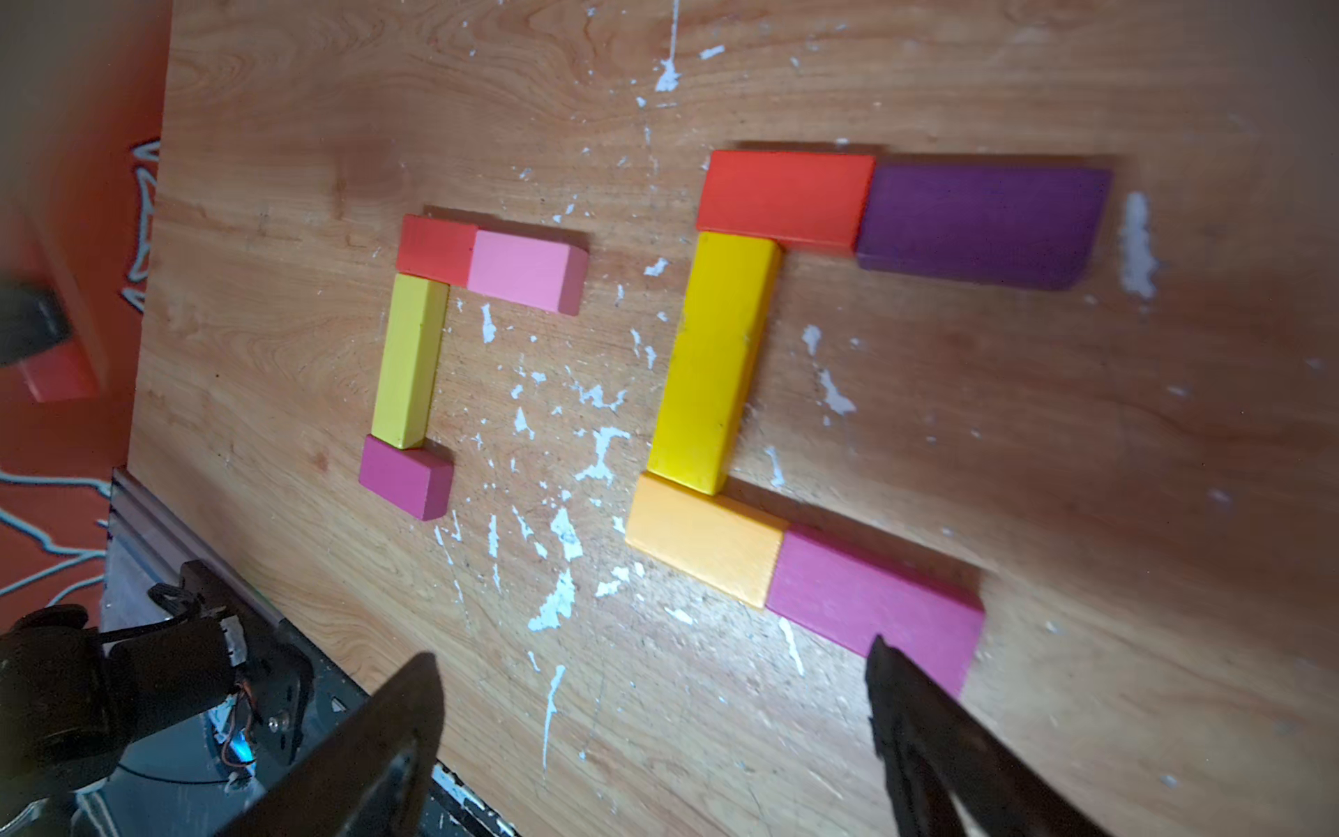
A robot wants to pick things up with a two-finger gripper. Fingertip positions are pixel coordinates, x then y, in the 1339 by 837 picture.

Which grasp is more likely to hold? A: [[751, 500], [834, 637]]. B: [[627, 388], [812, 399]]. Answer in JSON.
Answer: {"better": "B", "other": "too_narrow"}

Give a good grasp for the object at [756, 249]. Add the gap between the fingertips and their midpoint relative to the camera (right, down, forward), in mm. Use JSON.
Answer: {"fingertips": [[660, 354], [781, 385]], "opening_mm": 53, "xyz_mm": [25, -15, 188]}

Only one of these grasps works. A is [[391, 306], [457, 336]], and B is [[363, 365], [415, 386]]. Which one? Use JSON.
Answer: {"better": "A", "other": "finger_hits_object"}

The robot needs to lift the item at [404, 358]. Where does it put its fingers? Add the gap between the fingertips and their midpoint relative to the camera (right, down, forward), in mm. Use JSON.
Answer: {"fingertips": [[479, 336], [520, 196]], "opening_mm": 70, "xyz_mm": [-80, -68, 243]}

